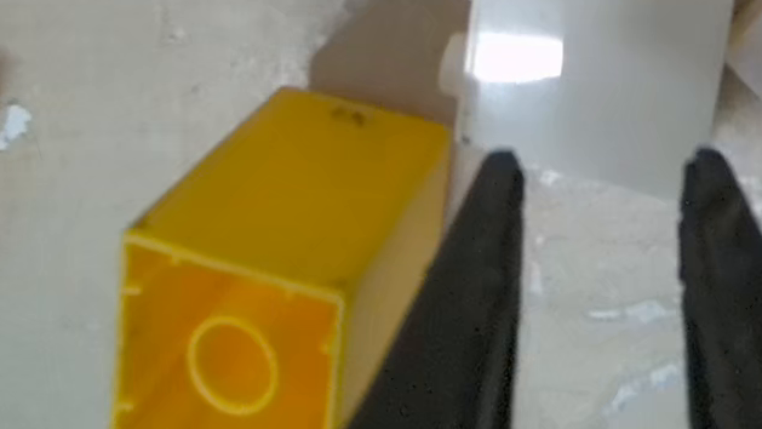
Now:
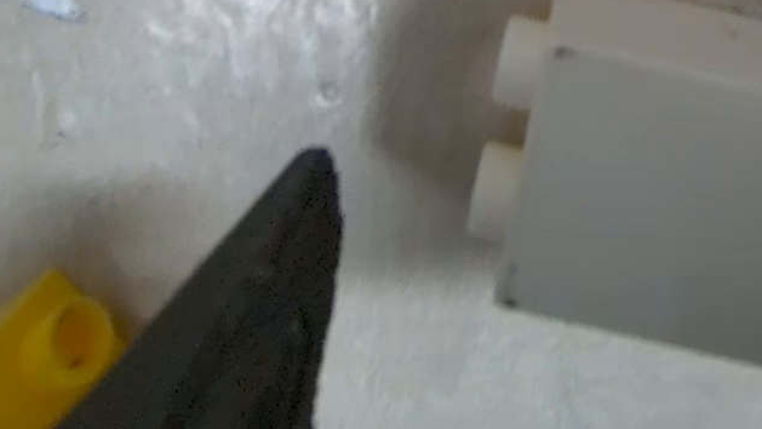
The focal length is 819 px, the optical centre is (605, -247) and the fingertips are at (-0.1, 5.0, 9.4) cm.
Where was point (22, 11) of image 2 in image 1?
out of view
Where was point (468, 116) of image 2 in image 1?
[447, 12]
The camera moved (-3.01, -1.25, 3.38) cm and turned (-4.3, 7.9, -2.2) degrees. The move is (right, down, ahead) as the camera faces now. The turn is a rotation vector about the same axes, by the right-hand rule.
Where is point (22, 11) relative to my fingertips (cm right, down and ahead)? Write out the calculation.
Same point in image 1: out of view, so can't triangulate
Estimated depth: about 10.4 cm
Right of the camera: about -7.4 cm
Down from the camera: about 3.1 cm
Offset = (right, down, depth) - fingertips = (-7.4, 3.1, 10.4) - (-0.1, 5.0, 9.4) = (-7.3, -1.9, 1.0) cm
Between the fingers? no
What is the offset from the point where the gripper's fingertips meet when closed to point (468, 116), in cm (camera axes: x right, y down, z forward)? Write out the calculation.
Same point in image 1: (447, 12)
Lens distortion: small
Corrected for the turn = (447, 12) rotated by (4.3, -7.9, 2.2) degrees = (322, -54)
Shift in y = -54 - 116 = -170 px
Pixels from centre = -54 - (-247) = 193 px
Depth = (focal length * move down - pixels from centre * move ahead) / shift = (819 * (-1.25) - 193 * 3.38) / (-170) = (-1023.75 - 652.34) / (-170) = -1676.09 / (-170) = 9.9 cm
Right of the camera: about -1.6 cm
Down from the camera: about 4.1 cm
Offset = (right, down, depth) - fingertips = (-1.6, 4.1, 9.9) - (-0.1, 5.0, 9.4) = (-1.5, -0.9, 0.5) cm
Between the fingers? maybe
